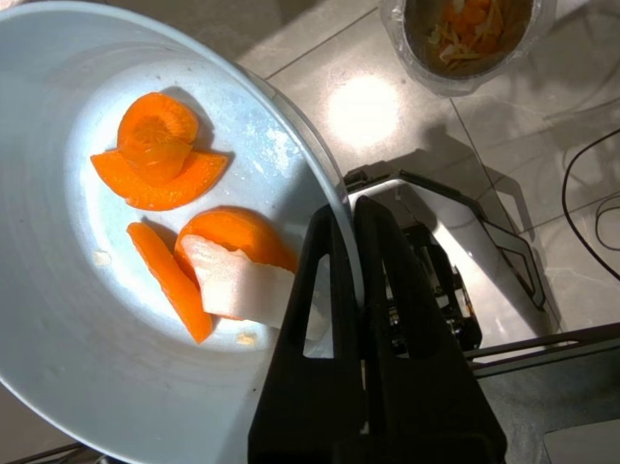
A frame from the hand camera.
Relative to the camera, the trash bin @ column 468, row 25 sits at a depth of 91 cm.
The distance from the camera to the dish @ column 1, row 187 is 13 cm.
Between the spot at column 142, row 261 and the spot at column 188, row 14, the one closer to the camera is the spot at column 142, row 261.
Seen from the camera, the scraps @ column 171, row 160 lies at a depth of 13 cm.
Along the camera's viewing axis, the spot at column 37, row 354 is 13 cm out.
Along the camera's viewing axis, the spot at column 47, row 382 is 13 cm out.
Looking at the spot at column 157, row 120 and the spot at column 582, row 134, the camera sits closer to the spot at column 157, row 120.
